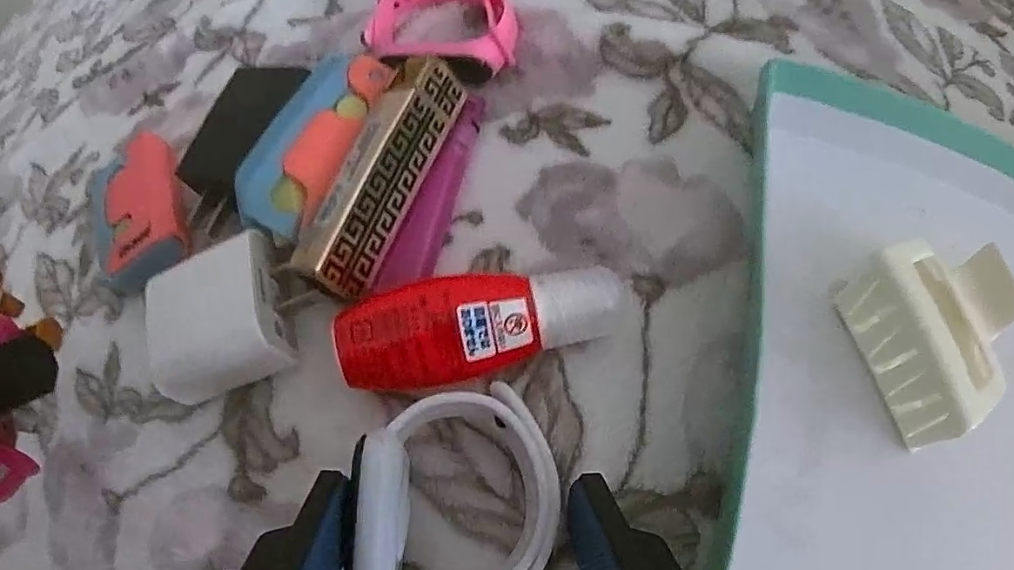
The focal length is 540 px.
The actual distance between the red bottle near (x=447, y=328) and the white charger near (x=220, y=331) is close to six centimetres.
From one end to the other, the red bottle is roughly eight centimetres.
